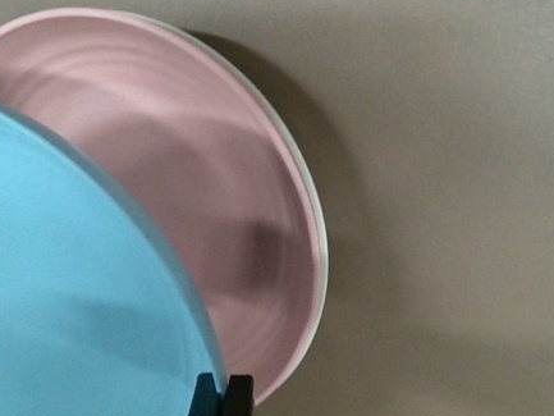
Point (211, 144) is how far from the camera?
Options: 120 millimeters | 207 millimeters
207 millimeters
From this vantage point, how far off is point (138, 184)?
Options: 812 millimeters | 427 millimeters | 224 millimeters
224 millimeters
What is the Euclidean distance between point (18, 188) and point (451, 415)?
Options: 126 millimeters | 76 millimeters | 46 millimeters | 207 millimeters
207 millimeters
